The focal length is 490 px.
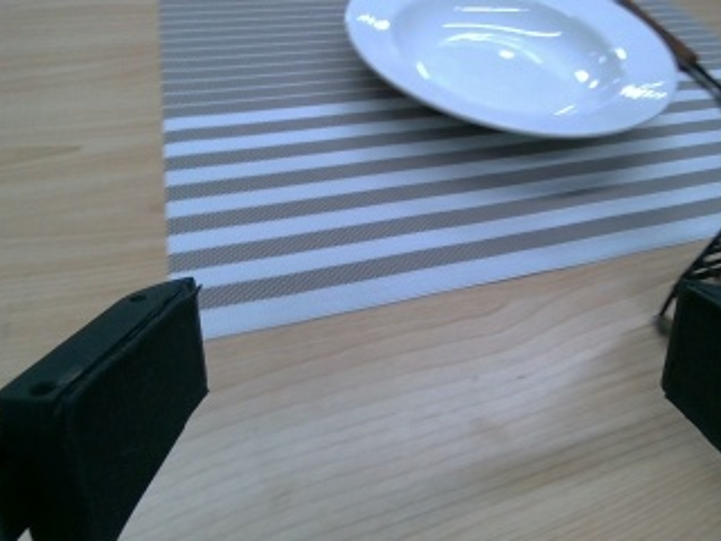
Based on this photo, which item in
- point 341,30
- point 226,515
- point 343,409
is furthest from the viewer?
point 341,30

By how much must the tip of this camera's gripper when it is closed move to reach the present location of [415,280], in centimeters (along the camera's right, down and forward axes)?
(0.9, -0.3, 11.4)

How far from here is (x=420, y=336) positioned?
209 mm

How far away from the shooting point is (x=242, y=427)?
0.598 feet

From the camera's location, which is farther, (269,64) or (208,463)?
(269,64)

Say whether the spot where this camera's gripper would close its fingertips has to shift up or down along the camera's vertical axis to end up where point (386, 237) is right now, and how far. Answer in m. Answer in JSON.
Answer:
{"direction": "up", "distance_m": 0.024}

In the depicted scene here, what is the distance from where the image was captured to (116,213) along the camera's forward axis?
0.244 meters

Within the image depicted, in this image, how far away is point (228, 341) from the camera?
0.203 m

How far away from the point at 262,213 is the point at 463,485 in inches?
6.09

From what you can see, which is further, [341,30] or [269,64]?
[341,30]

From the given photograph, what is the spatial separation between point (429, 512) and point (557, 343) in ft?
0.302

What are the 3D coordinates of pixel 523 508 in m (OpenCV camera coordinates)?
(0.058, 0.084, 0.168)

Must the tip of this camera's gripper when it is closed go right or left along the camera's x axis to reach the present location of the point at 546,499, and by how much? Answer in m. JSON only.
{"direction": "right", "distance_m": 0.050}

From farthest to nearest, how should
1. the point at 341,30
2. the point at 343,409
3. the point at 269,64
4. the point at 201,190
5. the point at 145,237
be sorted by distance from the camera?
1. the point at 341,30
2. the point at 269,64
3. the point at 201,190
4. the point at 145,237
5. the point at 343,409

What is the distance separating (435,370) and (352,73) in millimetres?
220

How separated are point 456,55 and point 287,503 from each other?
299 millimetres

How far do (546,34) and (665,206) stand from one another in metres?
0.161

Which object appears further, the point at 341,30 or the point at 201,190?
the point at 341,30

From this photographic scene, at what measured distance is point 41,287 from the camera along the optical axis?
21.6cm

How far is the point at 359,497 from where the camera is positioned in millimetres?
169

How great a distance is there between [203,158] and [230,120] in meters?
0.036

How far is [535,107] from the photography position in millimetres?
305

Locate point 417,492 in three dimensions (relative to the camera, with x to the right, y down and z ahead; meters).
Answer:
(0.020, 0.078, 0.171)

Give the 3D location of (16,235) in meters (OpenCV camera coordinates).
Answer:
(-0.157, -0.016, 0.232)

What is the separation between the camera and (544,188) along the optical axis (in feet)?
0.886

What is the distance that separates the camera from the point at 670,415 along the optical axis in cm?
19.2

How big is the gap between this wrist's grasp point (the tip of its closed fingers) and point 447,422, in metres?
0.091
